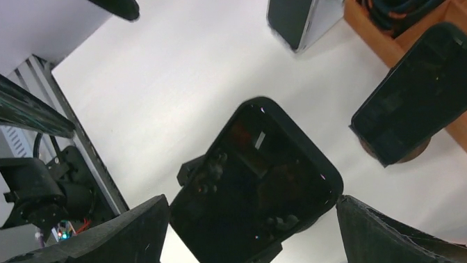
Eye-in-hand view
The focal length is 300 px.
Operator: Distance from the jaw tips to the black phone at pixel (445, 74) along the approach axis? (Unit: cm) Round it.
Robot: About 15 centimeters.
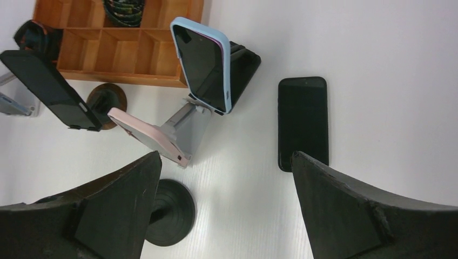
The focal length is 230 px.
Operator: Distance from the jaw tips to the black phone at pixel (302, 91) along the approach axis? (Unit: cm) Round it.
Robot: About 20 centimeters.
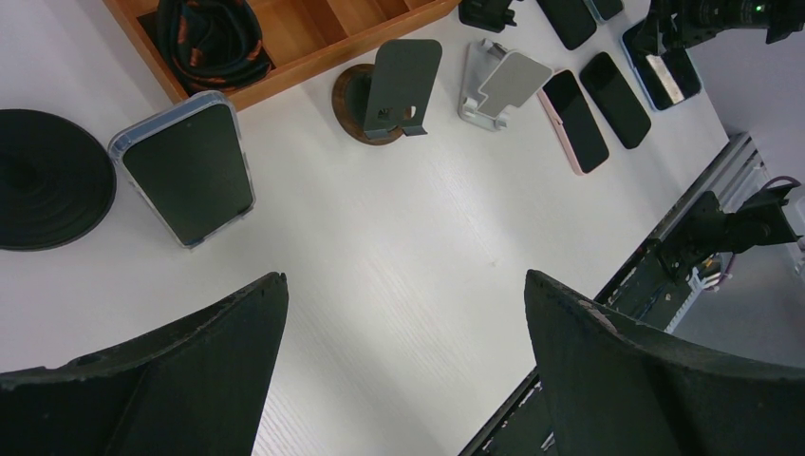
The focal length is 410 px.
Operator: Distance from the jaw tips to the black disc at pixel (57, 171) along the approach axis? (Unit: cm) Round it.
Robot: About 16 centimeters.
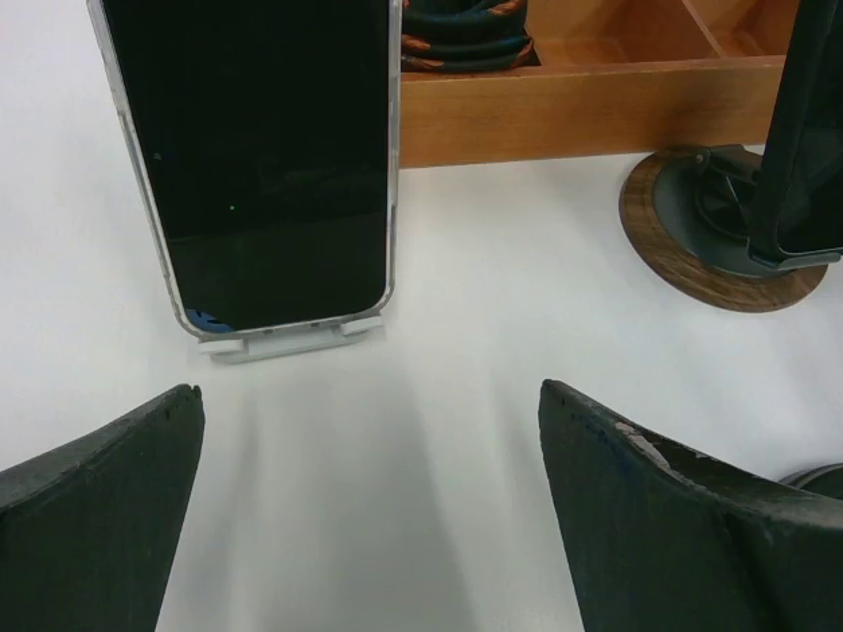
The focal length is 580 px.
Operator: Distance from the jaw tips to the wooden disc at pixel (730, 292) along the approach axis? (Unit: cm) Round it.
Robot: About 8 centimeters.
